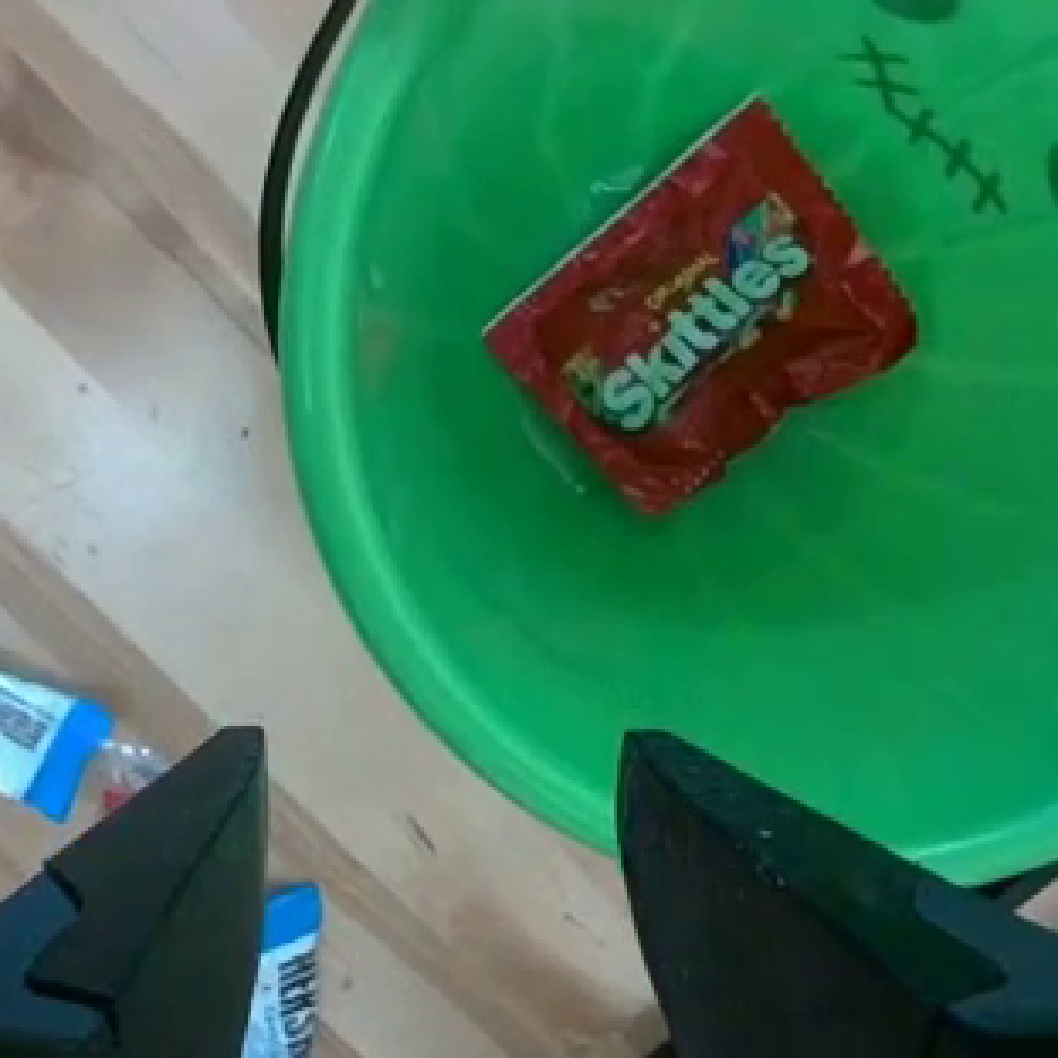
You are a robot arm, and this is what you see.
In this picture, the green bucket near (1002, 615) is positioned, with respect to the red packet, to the right.
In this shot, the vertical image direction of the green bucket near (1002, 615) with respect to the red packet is down.
